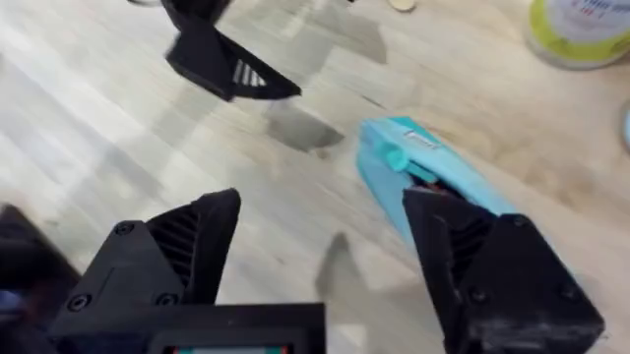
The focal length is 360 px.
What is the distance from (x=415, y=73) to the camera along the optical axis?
0.418 m

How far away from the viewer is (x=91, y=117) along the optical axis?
0.517 m

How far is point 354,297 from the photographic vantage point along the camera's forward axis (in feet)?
1.231

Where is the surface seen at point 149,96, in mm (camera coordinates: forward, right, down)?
(503, -238, -105)

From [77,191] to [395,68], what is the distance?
17.71 inches

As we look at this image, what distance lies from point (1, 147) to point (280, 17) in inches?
18.25

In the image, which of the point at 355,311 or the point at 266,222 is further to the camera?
the point at 266,222

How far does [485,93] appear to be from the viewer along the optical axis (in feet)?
1.290

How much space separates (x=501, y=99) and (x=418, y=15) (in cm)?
14.3

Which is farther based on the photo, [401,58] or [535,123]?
[401,58]

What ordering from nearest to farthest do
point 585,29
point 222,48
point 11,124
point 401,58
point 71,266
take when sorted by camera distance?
1. point 222,48
2. point 585,29
3. point 401,58
4. point 71,266
5. point 11,124

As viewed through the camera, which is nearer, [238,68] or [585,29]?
[238,68]

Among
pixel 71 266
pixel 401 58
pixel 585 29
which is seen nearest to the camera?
pixel 585 29

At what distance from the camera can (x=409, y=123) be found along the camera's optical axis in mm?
378

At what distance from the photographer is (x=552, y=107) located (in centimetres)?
37.4

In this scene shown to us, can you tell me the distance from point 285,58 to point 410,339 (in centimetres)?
35.8

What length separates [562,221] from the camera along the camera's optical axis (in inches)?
13.70

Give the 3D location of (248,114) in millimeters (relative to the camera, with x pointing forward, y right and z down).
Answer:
(458, -90, -73)

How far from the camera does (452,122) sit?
1.296ft

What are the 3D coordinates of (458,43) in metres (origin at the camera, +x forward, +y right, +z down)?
(0.415, 0.160, -0.148)

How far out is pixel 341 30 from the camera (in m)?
0.456

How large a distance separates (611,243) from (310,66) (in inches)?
14.45

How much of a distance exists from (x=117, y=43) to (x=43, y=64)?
0.445 ft
